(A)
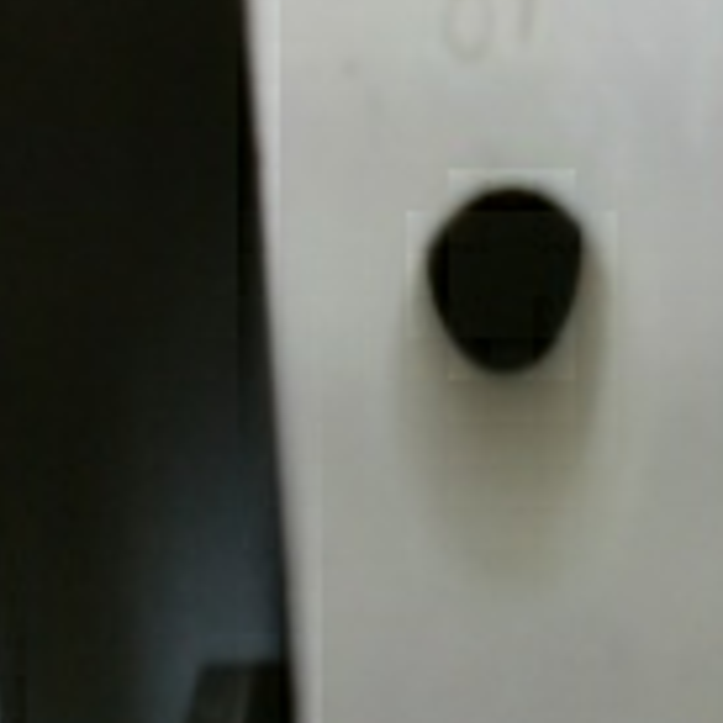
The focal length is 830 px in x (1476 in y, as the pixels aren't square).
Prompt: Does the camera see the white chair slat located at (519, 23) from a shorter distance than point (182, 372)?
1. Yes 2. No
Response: 1

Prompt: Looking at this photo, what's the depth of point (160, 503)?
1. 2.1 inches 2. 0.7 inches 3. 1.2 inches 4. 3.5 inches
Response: 4

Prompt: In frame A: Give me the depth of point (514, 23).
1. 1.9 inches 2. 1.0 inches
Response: 1

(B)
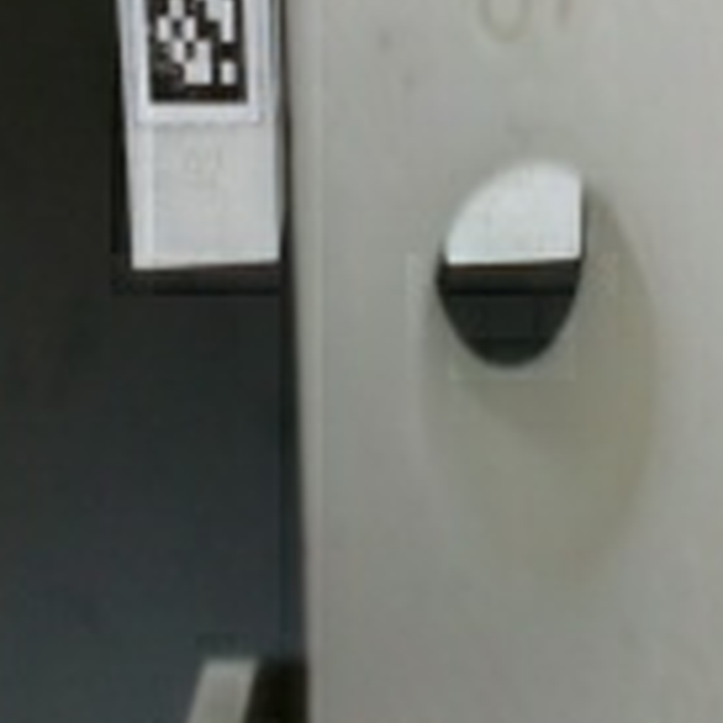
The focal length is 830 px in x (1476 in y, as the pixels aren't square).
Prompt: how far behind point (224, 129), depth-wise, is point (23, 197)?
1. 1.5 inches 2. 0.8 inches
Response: 1

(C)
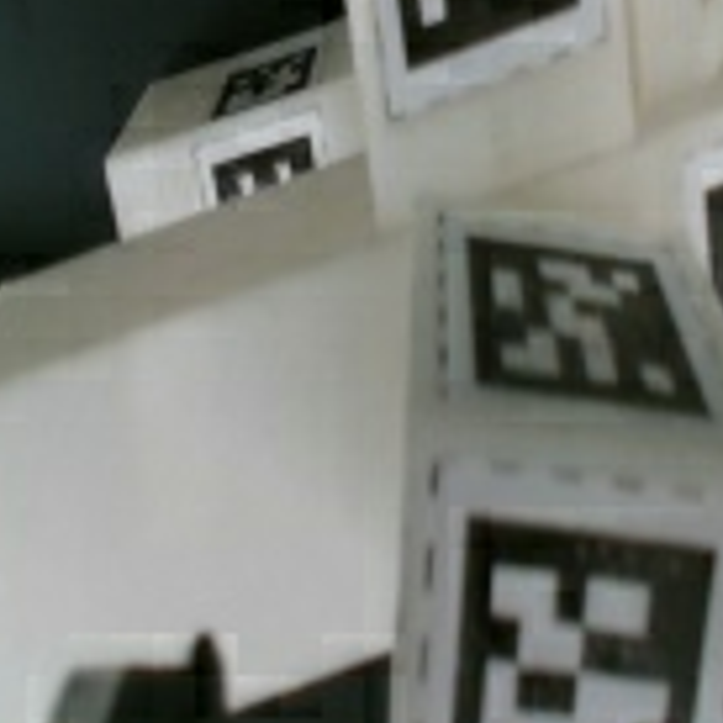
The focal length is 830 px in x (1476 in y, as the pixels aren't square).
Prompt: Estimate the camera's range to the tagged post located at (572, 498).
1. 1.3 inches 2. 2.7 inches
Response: 2

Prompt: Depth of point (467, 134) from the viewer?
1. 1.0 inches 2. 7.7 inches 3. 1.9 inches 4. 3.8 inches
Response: 4

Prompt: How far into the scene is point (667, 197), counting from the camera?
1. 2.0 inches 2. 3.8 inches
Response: 2

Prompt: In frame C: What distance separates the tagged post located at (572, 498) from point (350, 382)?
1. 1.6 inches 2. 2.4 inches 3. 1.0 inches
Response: 1

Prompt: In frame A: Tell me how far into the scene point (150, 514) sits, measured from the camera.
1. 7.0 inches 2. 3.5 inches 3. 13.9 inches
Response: 2

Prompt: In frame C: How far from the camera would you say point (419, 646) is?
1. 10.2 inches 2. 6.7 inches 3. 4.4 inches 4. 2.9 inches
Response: 4

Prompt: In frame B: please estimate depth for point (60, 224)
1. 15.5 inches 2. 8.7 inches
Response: 2

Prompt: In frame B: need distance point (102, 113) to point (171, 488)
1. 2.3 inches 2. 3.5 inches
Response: 1

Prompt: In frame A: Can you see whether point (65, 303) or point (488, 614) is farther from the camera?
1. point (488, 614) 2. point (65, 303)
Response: 2

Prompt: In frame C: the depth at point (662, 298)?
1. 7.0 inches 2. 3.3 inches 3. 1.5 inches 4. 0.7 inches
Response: 2

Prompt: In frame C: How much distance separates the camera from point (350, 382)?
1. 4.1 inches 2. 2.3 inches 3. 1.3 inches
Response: 1

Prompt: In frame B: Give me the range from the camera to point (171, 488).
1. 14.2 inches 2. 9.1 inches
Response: 2

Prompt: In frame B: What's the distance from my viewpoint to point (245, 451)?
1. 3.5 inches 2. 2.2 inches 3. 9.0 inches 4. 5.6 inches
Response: 3

